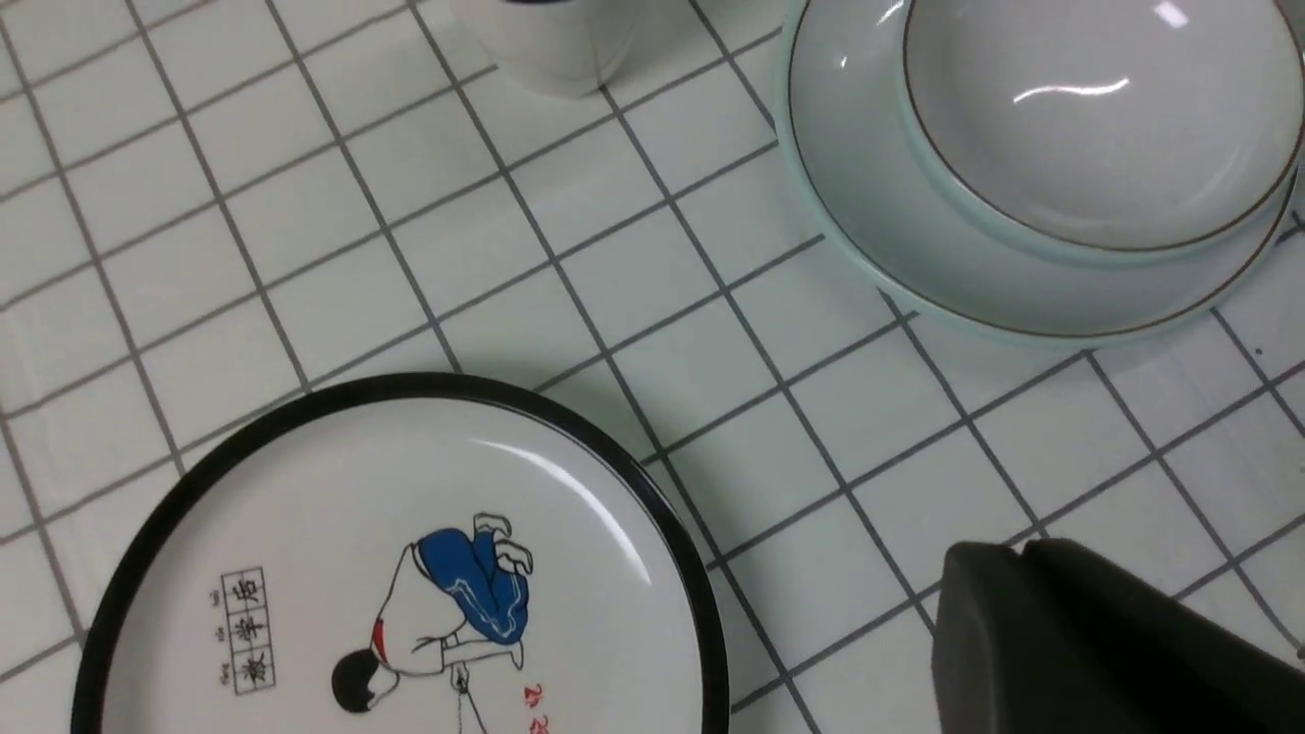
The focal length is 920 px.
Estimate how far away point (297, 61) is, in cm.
34.9
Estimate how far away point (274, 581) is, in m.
0.289
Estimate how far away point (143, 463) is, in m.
0.306
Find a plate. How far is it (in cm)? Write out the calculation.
Position in the image: (410, 569)
Opposite edges: (125, 554), (695, 554)
Size in pixels = 695 − 125 = 570 px
Physical size ≈ 17.0 cm
Depth = focal length × physical size ÷ size in pixels = 920 × 17.0 ÷ 570 = 27.4 cm
